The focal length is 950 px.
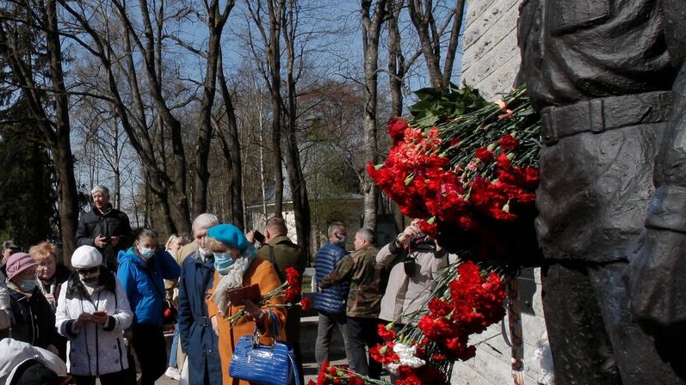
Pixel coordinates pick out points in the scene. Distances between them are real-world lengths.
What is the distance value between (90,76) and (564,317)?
2135 centimetres

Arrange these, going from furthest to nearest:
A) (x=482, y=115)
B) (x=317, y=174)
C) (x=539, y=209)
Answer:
(x=317, y=174), (x=482, y=115), (x=539, y=209)

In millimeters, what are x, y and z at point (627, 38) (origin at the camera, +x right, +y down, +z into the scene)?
(735, -410, 2638)

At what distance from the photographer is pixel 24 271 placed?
20.4 ft

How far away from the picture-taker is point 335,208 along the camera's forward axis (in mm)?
42420

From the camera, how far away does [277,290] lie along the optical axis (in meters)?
6.55

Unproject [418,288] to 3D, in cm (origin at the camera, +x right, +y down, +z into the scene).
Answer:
(65, 86, 882)

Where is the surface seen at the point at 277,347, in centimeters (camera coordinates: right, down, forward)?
(-44, 101, 626)

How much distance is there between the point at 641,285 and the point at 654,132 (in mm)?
441

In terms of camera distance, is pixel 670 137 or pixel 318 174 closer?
pixel 670 137

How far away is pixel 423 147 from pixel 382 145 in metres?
19.2

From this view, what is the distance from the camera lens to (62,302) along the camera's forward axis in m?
7.03

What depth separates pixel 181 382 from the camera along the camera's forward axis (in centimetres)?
823

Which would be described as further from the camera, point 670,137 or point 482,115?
point 482,115

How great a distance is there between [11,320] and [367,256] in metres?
4.60

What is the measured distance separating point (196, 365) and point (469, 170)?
458 centimetres

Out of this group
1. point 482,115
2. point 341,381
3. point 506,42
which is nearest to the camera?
point 482,115

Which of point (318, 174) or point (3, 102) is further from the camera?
point (318, 174)

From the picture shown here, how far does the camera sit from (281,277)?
711 centimetres

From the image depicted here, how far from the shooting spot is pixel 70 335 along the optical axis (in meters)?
7.07

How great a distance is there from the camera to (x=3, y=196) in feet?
120

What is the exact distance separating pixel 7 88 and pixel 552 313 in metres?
18.3

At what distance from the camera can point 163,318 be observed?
341 inches
